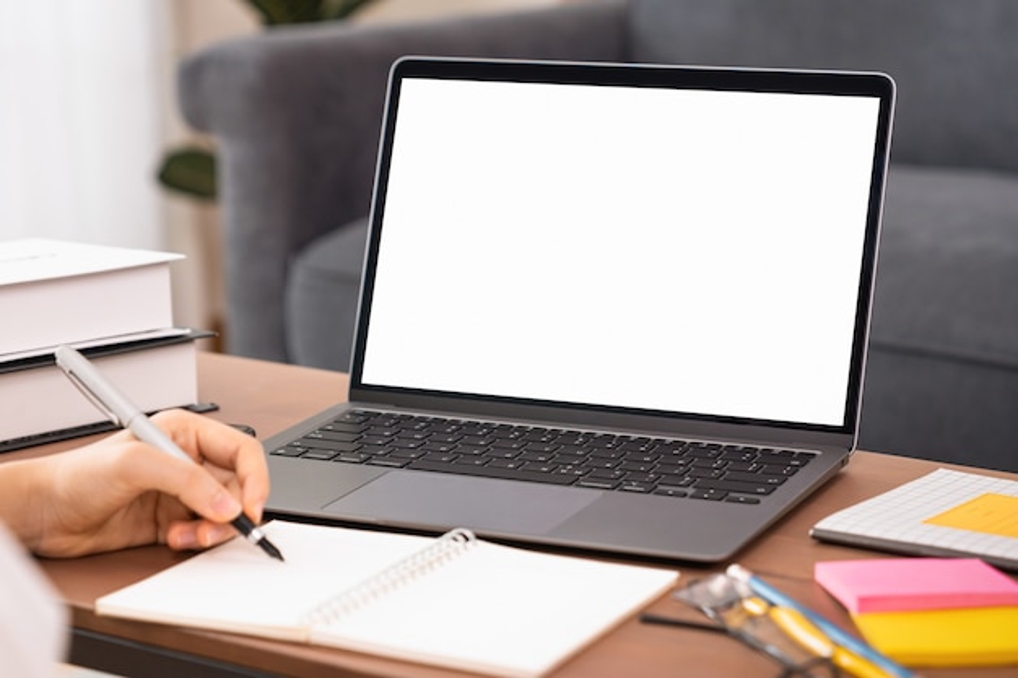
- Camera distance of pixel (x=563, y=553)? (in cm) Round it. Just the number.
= 110
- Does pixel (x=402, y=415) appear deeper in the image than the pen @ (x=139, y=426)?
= Yes
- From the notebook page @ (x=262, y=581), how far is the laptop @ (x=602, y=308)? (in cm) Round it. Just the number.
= 32
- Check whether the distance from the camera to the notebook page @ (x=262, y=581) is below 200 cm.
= Yes
